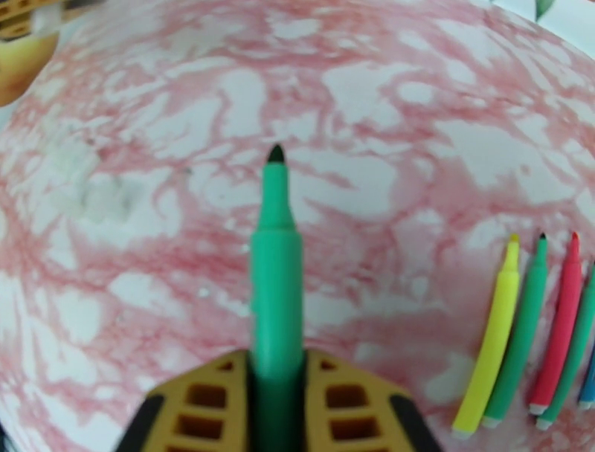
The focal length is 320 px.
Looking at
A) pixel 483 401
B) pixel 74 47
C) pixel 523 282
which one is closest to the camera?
pixel 483 401

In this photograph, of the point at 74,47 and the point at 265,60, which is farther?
the point at 74,47

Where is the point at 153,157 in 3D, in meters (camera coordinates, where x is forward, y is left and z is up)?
(0.228, 0.101, 0.045)

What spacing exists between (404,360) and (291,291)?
0.109 meters

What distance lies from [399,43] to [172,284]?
0.267 metres

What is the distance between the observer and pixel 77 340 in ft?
0.594

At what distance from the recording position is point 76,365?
174mm

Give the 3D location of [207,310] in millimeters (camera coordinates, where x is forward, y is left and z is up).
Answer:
(175, 44, -57)

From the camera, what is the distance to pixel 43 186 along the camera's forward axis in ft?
0.826

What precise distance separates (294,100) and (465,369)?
0.707ft

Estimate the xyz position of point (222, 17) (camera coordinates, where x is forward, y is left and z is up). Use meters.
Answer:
(0.294, 0.066, 0.223)

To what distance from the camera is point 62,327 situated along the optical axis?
0.616 feet

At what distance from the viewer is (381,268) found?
16.5 cm

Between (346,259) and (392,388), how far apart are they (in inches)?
4.34

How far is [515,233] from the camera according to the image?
153 millimetres

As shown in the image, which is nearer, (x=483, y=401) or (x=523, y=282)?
(x=483, y=401)

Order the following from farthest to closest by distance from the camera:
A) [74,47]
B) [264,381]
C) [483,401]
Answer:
1. [74,47]
2. [483,401]
3. [264,381]

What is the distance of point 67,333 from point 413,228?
261mm

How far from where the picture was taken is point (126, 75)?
0.288 meters

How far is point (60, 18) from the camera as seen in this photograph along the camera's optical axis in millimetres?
92

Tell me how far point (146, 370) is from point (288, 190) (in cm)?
15.9

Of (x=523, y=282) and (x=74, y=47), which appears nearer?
(x=523, y=282)

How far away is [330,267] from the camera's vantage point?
0.562 ft
